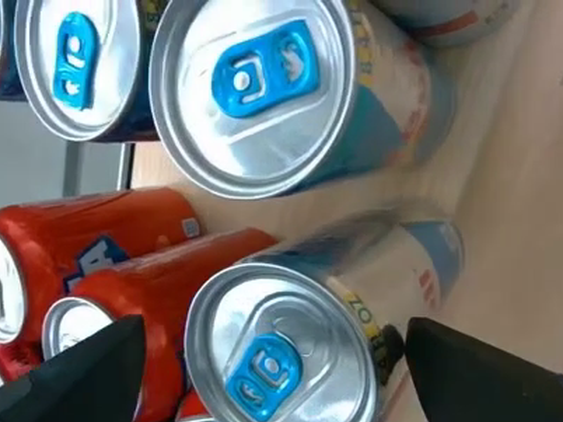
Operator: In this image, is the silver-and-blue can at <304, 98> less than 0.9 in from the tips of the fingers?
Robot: No
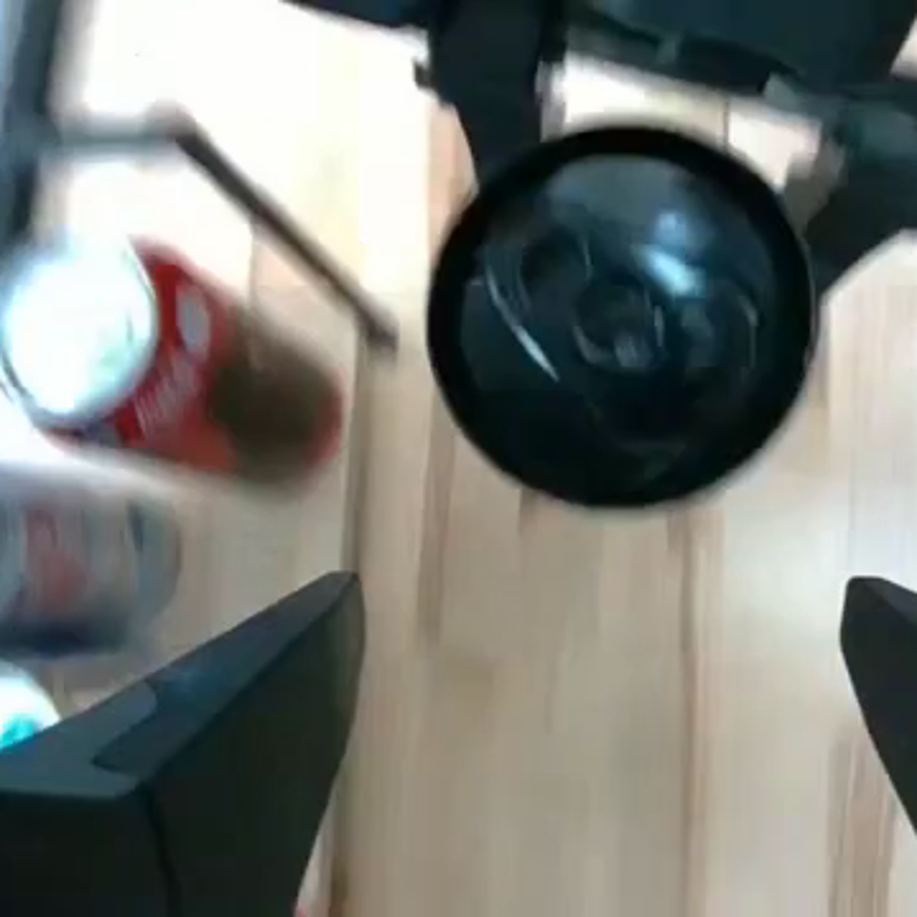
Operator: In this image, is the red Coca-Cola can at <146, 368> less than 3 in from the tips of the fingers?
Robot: No
